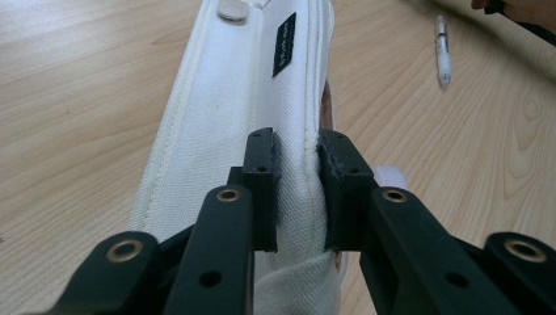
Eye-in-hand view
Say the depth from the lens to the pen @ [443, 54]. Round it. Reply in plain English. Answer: The range from the camera to the pen @ [443, 54] is 31 cm.
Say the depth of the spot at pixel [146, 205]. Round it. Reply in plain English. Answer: The range from the camera to the spot at pixel [146, 205] is 16 cm.
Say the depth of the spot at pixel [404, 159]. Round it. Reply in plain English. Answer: The range from the camera to the spot at pixel [404, 159] is 22 cm.
